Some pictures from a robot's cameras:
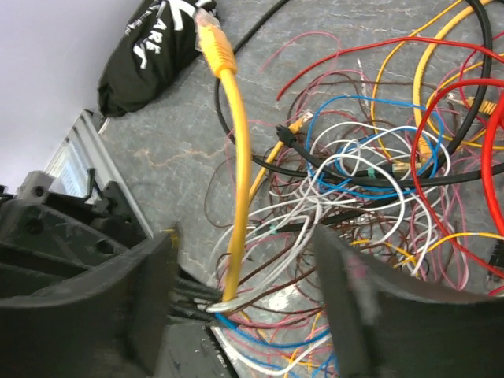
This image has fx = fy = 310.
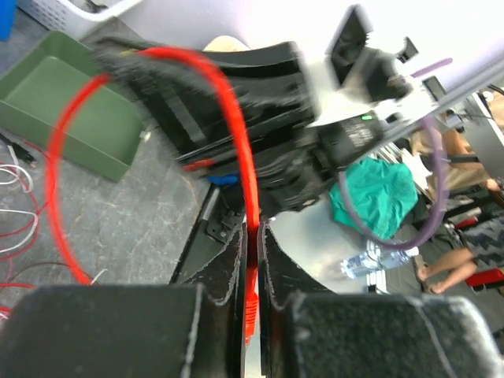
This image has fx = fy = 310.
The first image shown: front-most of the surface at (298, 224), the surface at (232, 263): surface at (232, 263)
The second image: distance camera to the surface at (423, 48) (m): 0.652
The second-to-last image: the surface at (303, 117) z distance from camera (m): 0.336
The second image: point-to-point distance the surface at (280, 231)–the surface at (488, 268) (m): 3.080
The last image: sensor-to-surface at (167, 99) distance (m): 0.185
